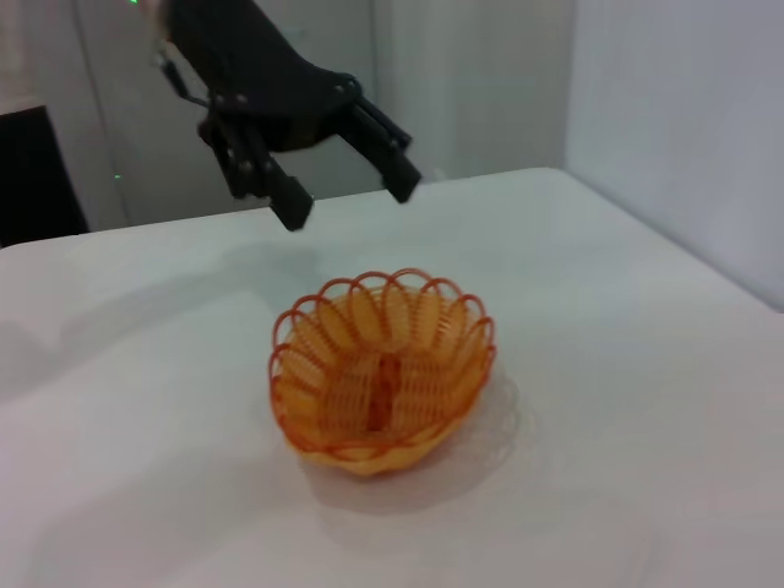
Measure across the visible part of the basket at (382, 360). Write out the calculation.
True size ≈ 13.8 cm
Edges: (270, 380), (491, 365)
Size in the image = √((491 − 270)² + (380 − 365)²) = 222 px
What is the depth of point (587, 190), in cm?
82.5
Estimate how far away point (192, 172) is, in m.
1.73
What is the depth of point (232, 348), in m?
0.56
